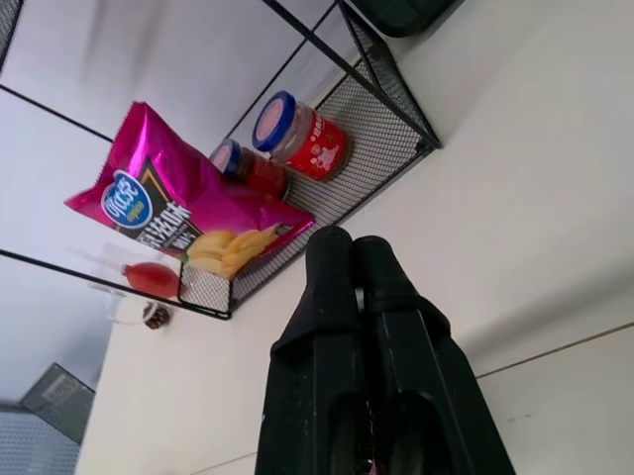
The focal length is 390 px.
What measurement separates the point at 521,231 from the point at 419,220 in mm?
74

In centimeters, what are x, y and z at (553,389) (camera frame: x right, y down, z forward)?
(11.2, 7.0, 17.7)

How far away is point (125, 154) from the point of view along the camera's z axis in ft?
1.04

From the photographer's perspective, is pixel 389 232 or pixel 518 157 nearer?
pixel 518 157

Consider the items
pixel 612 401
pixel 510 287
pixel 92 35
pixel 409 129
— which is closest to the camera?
pixel 612 401

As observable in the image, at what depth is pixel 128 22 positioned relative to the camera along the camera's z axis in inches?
16.10

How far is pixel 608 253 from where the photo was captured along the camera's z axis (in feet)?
0.59

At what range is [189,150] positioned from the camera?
1.089 feet

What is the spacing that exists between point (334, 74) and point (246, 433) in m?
0.39

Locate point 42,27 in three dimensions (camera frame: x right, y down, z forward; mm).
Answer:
(-285, -224, 409)

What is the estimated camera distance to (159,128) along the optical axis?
0.999 ft

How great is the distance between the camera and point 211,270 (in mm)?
400

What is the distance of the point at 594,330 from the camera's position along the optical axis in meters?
0.17

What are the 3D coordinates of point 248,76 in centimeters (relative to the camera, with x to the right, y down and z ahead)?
(-7.4, -19.3, 46.2)

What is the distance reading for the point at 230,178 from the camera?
0.40m

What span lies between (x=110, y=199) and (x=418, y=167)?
10.13 inches

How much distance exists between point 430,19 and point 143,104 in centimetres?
25.2

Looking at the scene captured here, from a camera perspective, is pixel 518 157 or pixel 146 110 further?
pixel 146 110

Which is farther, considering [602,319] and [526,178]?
[526,178]

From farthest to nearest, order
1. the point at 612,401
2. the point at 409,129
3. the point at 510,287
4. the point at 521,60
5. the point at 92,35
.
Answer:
1. the point at 92,35
2. the point at 409,129
3. the point at 521,60
4. the point at 510,287
5. the point at 612,401

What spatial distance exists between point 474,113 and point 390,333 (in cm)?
25.8

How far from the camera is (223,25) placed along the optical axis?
1.367 ft

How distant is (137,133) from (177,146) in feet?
0.10
